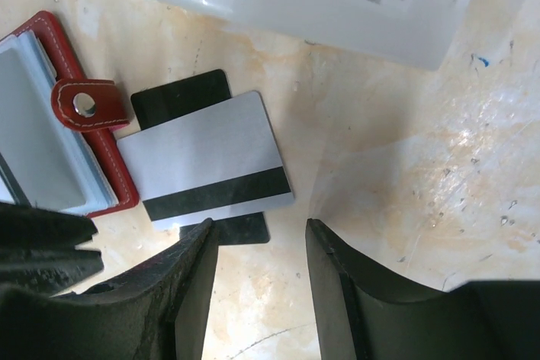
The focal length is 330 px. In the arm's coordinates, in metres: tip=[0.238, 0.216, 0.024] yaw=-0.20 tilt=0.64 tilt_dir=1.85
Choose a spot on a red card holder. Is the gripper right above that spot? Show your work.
Red card holder: at (108, 119)
Where the gripper would land: (270, 214)
Error right in the picture ~ -0.068 m
Error up in the picture ~ 0.045 m
Picture right, in the arm's axes = (cos(yaw), sin(yaw)) = (cos(-0.20), sin(-0.20)) = (0.980, -0.199)
Picture up, in the arm's axes = (-sin(yaw), cos(yaw)) = (0.199, 0.980)
Move = error right * picture right + error up * picture up = -0.068 * (0.980, -0.199) + 0.045 * (0.199, 0.980) = (-0.058, 0.058) m
Goal = tip + move = (0.238, 0.216) + (-0.058, 0.058) = (0.180, 0.274) m
Length of the move = sqrt((-0.058)**2 + 0.058**2) = 0.082 m
Lined up (within 0.02 m)? 0.082 >= 0.02, so no
